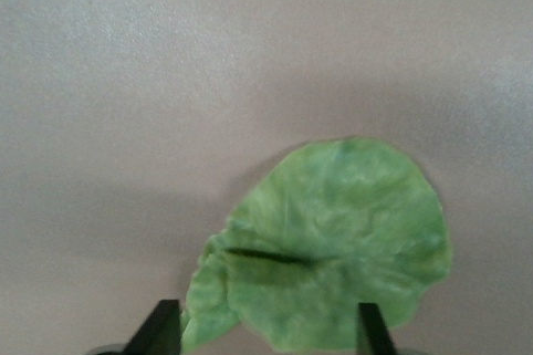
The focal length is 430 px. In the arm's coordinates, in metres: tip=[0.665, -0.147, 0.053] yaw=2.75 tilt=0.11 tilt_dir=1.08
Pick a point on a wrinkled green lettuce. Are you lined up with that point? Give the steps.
Wrinkled green lettuce: pixel (325, 257)
Going straight down, the gripper lands at: (275, 282)
Offset right in the picture ≈ 0.024 m
Offset up in the picture ≈ 0.010 m
Picture right, in the arm's axes = (cos(yaw), sin(yaw)) = (cos(2.75), sin(2.75)) = (-0.924, 0.382)
Picture up, in the arm's axes = (-sin(yaw), cos(yaw)) = (-0.382, -0.924)
Move = offset right × picture right + offset up × picture up = 0.024 × (-0.924, 0.382) + 0.010 × (-0.382, -0.924) = (-0.026, 0.000) m
Target = tip + move = (0.665, -0.147) + (-0.026, 0.000) = (0.639, -0.147) m
Length of the move = √((-0.026)² + 0.000²) = 0.026 m
Lined up (within 0.02 m)? 0.026 ≥ 0.02, so no
